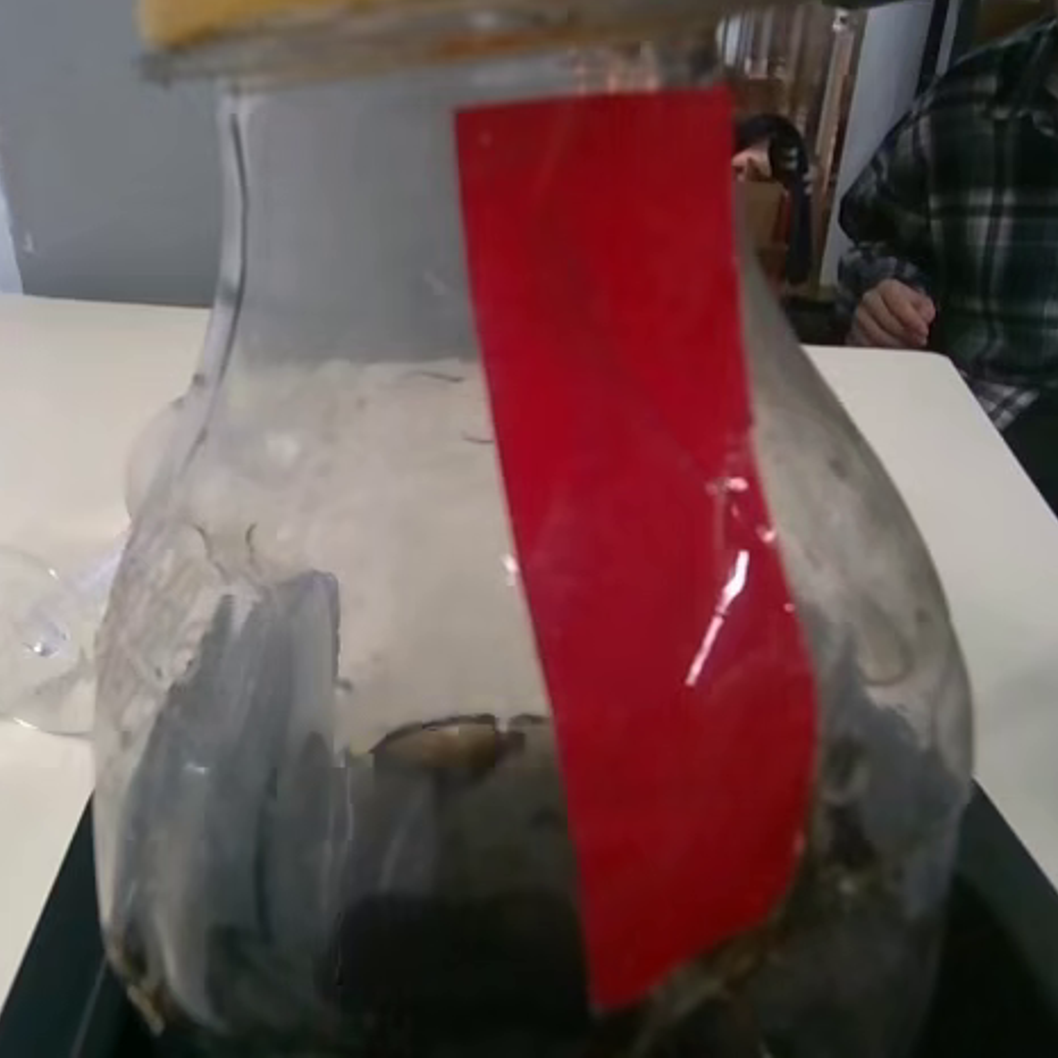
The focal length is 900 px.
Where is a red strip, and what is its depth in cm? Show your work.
Pixel: (595, 196)
Edges: (586, 98), (710, 947)
Apparent span = √((710 - 586)² + (947 - 98)²) = 858 px
Real span ≈ 5.6 cm
Depth = focal length · real span / apparent span = 900 · 5.6 / 858 = 5.9 cm
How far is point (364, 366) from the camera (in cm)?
6.3
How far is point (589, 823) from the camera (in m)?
0.059
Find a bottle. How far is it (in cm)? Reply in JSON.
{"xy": [620, 518], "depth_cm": 6.0}
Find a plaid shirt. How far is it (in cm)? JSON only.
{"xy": [991, 205], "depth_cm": 94.9}
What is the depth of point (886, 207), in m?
1.053
